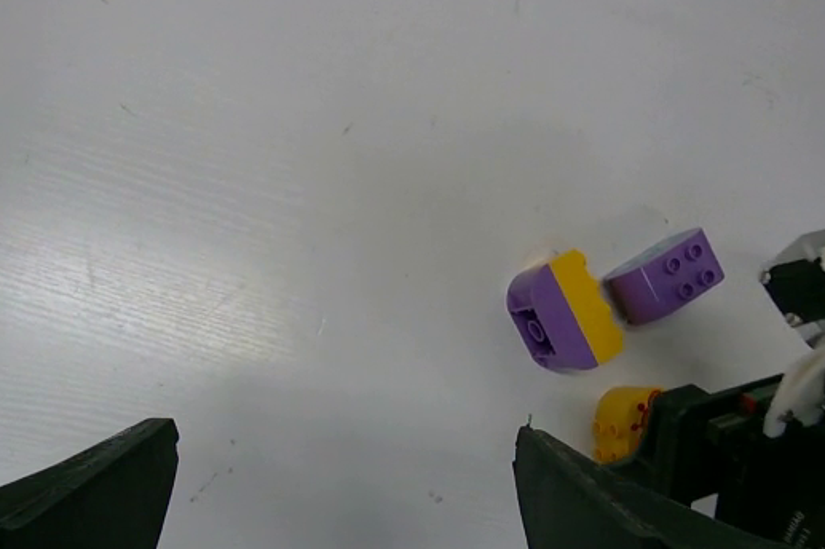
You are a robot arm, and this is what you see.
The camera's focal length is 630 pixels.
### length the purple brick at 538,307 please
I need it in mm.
59 mm

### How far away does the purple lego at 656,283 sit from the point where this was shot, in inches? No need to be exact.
14 in

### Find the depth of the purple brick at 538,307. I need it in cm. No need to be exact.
34 cm

